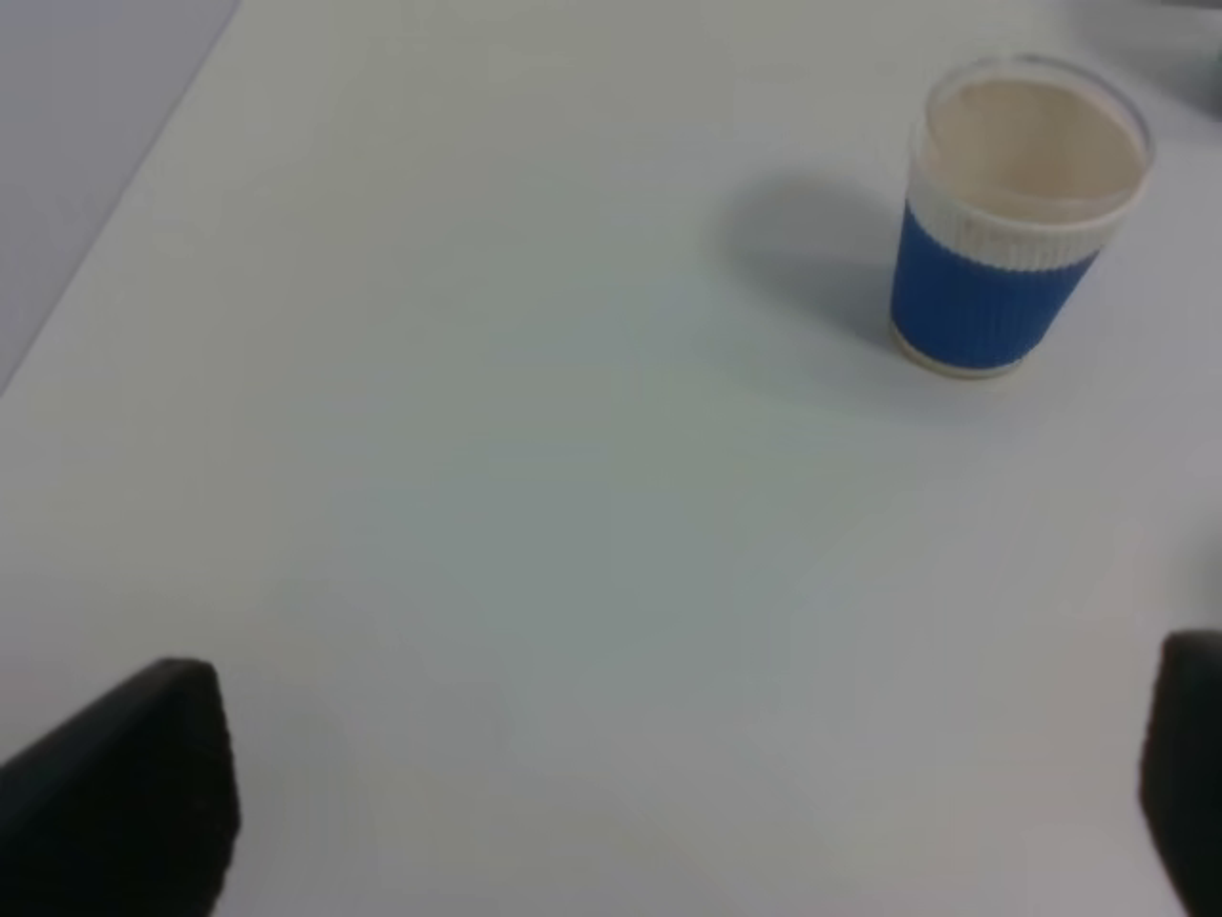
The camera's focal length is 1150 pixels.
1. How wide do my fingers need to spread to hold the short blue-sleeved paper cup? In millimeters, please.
Approx. 62 mm.
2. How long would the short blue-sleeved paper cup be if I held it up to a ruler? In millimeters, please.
Approx. 107 mm.
